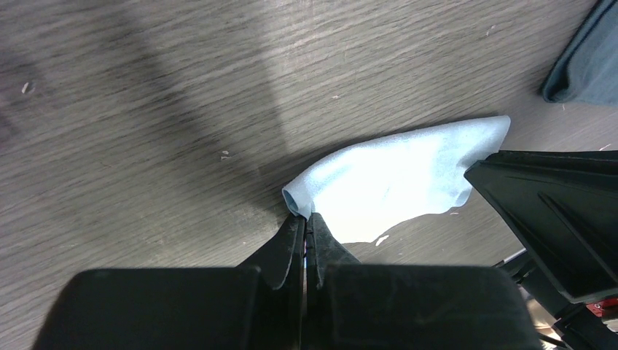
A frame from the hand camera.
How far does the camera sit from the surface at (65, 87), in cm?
about 7.7cm
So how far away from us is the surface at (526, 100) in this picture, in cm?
about 17.4cm
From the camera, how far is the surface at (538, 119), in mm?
about 193mm
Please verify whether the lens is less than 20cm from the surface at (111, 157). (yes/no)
yes
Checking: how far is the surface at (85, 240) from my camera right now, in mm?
about 108mm
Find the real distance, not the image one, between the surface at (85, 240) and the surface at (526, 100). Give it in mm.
about 219mm
